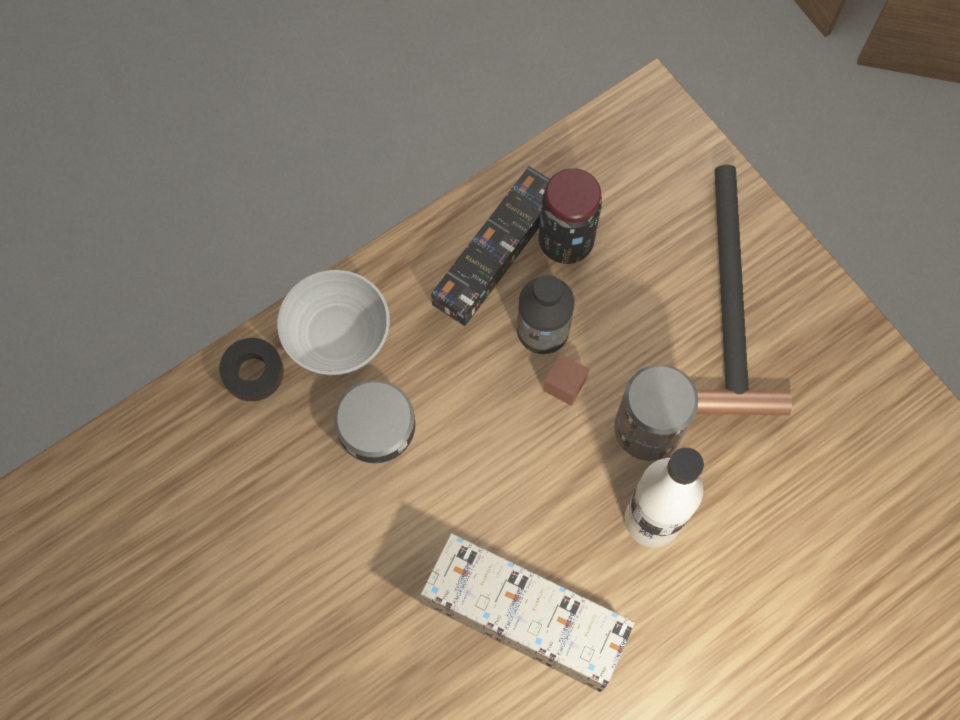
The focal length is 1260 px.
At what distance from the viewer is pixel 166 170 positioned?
2.391 metres

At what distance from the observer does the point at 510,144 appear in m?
2.409

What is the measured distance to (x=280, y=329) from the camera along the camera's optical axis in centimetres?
136.2

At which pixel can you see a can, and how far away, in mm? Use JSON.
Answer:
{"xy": [655, 412], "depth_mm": 1256}

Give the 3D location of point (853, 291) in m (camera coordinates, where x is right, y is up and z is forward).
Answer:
(0.419, 0.077, 1.418)

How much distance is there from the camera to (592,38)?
2487mm

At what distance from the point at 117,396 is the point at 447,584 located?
1185 mm

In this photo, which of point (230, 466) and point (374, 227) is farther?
point (374, 227)

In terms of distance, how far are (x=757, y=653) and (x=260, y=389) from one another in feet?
1.929

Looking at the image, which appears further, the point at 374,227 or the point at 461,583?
the point at 374,227

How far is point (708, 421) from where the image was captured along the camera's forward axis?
4.488 feet

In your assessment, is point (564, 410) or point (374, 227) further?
point (374, 227)

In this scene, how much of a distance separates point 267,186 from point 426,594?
1.318 meters

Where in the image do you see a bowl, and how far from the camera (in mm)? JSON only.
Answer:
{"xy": [333, 322], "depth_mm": 1402}

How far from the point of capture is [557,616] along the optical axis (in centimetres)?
122.9

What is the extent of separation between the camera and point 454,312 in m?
1.385

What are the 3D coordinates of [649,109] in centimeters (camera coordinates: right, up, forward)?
(20.1, 29.6, 149.6)

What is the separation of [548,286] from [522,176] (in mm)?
189

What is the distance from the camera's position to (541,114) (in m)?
2.431
